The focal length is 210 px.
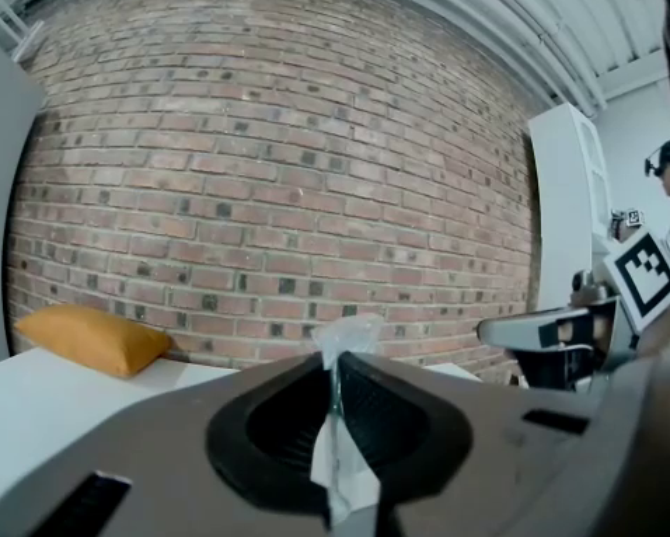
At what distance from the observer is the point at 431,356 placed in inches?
27.23

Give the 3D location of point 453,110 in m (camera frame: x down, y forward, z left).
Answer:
(-0.644, 0.678, -0.501)

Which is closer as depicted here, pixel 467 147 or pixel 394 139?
pixel 394 139

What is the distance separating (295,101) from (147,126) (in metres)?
0.44

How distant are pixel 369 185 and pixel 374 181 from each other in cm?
2.4

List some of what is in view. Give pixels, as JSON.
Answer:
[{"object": "crinkled package", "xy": [345, 338]}]

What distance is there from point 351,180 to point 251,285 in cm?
39.5

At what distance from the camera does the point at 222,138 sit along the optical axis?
1.505 ft

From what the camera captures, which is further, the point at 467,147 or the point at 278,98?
the point at 467,147

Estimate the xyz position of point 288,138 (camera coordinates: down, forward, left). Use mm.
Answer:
(-357, 509, 127)

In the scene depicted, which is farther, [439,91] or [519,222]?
[519,222]

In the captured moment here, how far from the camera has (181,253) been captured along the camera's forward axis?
0.46 m

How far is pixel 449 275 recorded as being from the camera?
2.271 ft

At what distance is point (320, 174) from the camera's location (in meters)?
0.54

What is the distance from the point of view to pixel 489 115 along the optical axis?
0.75 meters

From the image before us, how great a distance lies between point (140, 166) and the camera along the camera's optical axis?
1.313 ft

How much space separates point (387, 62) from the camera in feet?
1.92

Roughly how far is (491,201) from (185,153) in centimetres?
109.5
